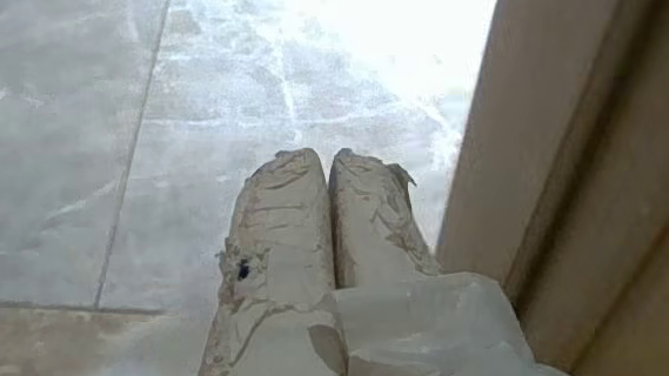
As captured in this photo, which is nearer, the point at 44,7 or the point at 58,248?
the point at 58,248

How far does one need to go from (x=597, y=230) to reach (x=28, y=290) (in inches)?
27.92

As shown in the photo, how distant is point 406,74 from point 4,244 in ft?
1.974

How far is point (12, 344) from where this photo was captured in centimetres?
82.7

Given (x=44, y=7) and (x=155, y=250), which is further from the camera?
(x=44, y=7)

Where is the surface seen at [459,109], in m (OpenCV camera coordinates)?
(0.167, -0.107, 1.087)

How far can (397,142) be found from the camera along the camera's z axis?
1.042 meters

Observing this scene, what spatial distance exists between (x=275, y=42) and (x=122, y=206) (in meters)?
0.365

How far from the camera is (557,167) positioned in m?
0.385

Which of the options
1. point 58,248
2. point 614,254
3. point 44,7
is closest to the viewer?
point 614,254

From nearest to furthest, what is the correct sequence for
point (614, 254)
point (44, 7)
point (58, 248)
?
point (614, 254) → point (58, 248) → point (44, 7)

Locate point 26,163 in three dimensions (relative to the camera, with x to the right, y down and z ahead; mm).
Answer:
(-418, -33, 994)

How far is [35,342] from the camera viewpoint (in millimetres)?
831

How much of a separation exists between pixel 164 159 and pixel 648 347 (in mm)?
749

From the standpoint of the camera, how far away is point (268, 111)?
3.513 ft

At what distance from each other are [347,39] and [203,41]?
0.217 meters

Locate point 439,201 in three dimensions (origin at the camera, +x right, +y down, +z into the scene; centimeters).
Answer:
(12.8, 1.8, 98.5)

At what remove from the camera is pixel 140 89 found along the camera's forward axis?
3.574 feet

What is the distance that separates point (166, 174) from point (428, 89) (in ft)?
1.282

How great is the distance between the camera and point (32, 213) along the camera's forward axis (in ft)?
3.095

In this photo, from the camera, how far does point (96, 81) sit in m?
1.097

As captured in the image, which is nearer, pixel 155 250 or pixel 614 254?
pixel 614 254

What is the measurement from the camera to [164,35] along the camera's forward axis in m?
1.161
